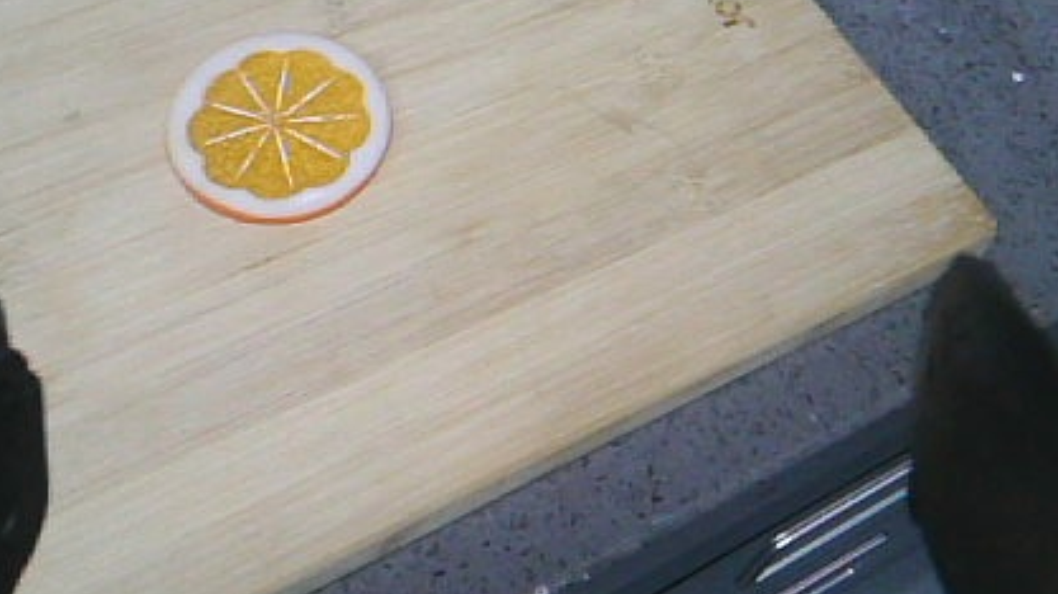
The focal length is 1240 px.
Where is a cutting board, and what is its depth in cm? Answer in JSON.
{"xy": [648, 181], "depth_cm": 32.5}
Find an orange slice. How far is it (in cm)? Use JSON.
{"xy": [282, 118], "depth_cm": 32.4}
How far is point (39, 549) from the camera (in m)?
0.263
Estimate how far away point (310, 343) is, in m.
0.293
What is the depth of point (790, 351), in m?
0.312
